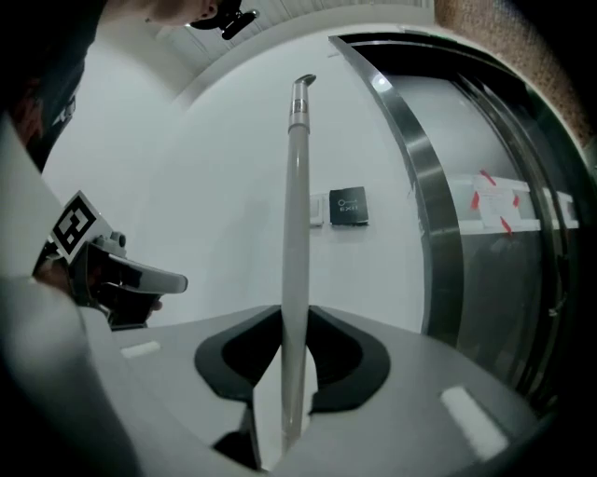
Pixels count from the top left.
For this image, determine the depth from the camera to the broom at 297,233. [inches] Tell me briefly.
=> 4.0 in or so.
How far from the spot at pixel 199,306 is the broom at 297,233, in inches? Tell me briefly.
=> Looks like 22.3 in.
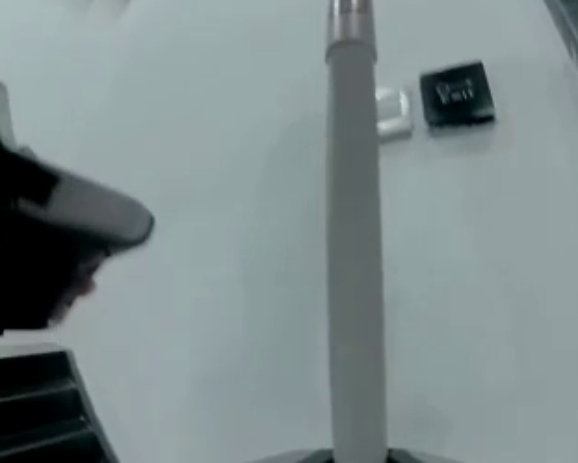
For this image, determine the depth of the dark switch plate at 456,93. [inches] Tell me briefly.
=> 12.5 in or so.
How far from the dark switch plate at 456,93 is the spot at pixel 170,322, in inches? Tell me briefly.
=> Looks like 26.4 in.
